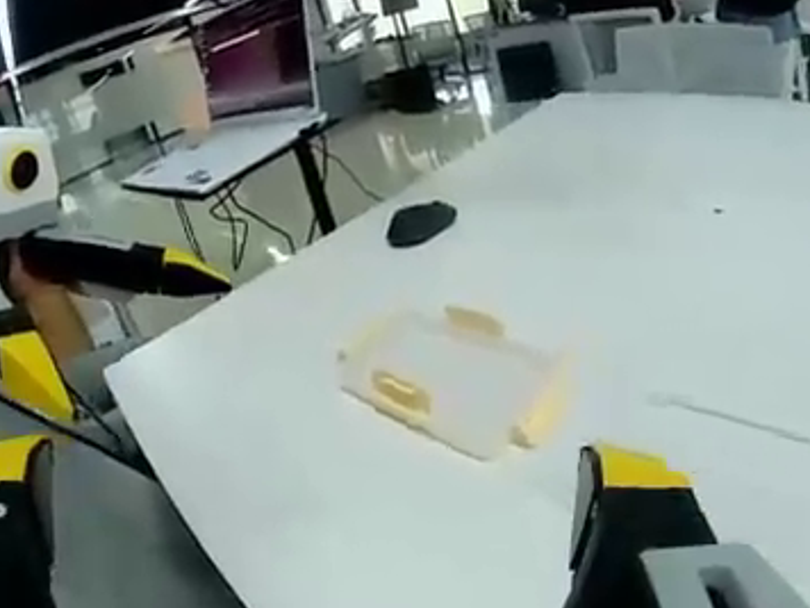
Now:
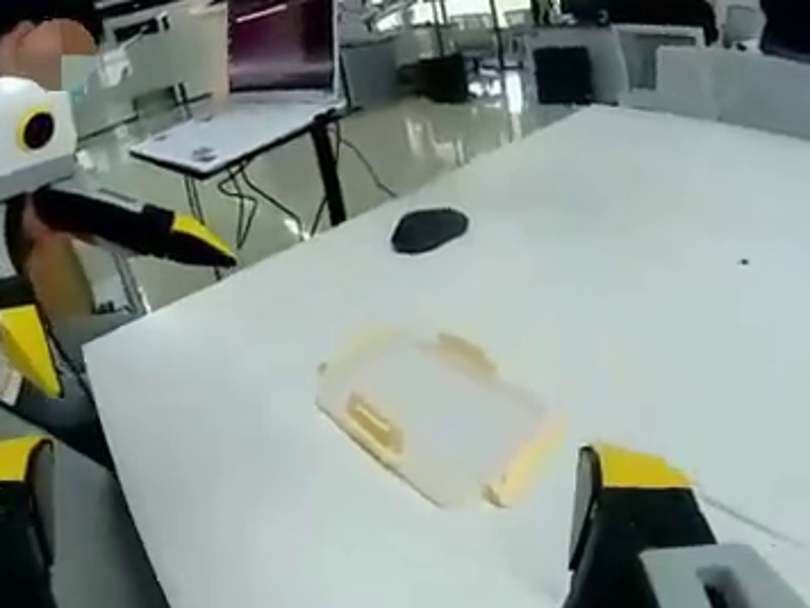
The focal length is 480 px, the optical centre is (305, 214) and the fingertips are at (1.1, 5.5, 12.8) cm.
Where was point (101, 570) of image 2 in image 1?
[158, 582]
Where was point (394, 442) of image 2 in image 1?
[421, 404]
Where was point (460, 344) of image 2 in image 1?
[467, 315]
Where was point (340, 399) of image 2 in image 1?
[363, 377]
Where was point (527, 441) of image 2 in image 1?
[543, 388]
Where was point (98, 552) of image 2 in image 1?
[154, 564]
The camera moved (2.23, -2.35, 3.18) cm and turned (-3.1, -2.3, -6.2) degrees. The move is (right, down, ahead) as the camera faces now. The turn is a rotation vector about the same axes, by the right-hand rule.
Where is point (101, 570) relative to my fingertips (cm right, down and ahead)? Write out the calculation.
In image 1: (158, 582)
Lens distortion: too large to triangulate
Depth ≈ 22.5 cm
Right of the camera ≈ -13.2 cm
Down from the camera ≈ 22.9 cm
Offset = (right, down, depth) - fingertips = (-13.2, 22.9, 22.5) - (1.1, 5.5, 12.8) = (-14.3, 17.4, 9.7) cm
Is that point where the fingertips would close? no
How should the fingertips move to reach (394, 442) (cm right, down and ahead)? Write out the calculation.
In image 1: (421, 404)
Lens distortion: too large to triangulate
Depth ≈ 28.7 cm
Right of the camera ≈ 5.9 cm
Down from the camera ≈ 15.0 cm
Offset = (right, down, depth) - fingertips = (5.9, 15.0, 28.7) - (1.1, 5.5, 12.8) = (4.8, 9.5, 15.9) cm
Is that point where the fingertips would close? no
